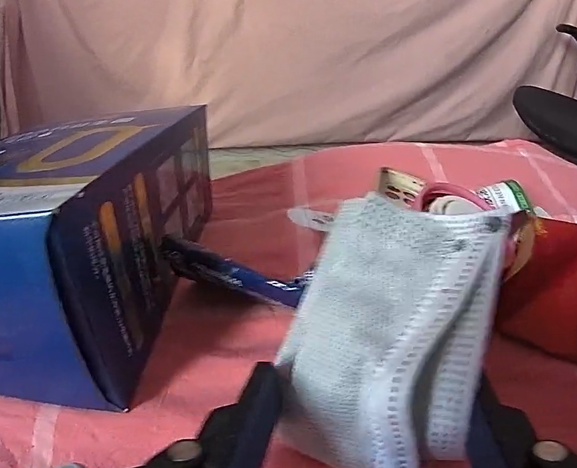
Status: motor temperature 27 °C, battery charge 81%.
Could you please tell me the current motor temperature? The motor temperature is 27 °C.
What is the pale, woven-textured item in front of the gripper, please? A piece of whitish fabric.
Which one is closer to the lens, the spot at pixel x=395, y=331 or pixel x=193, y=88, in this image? the spot at pixel x=395, y=331
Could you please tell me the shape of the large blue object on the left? A rectangular box.
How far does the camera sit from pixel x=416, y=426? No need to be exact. 9 cm
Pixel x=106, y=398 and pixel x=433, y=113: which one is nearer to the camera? pixel x=106, y=398
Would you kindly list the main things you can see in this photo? I can see a blue box, a whitish piece of fabric, a dark blue slender object, a red object, some small items behind the fabric, black gripper parts, a red-pink covered surface and a pale curtain-like backdrop.
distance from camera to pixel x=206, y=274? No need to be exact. 16 cm
